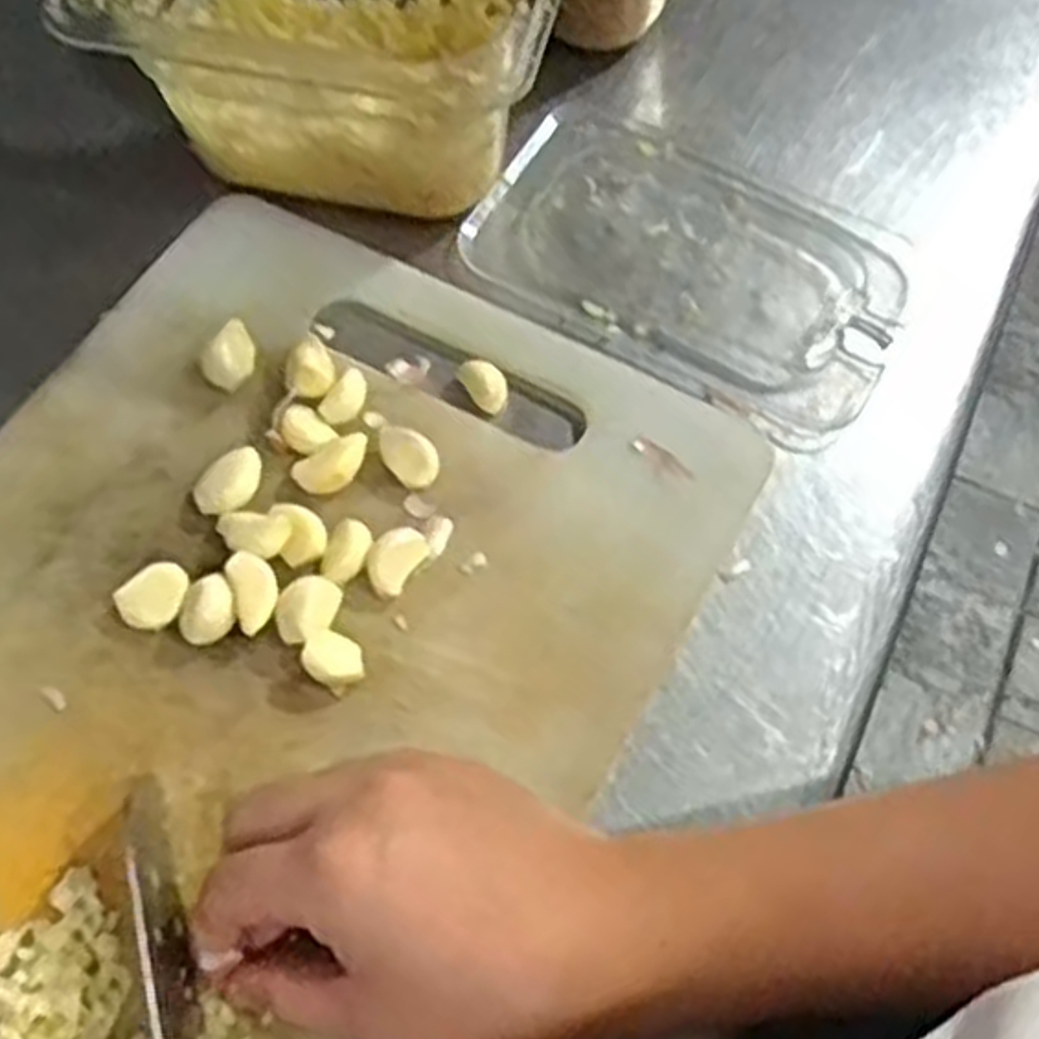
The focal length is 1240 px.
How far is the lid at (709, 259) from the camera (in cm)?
49.3
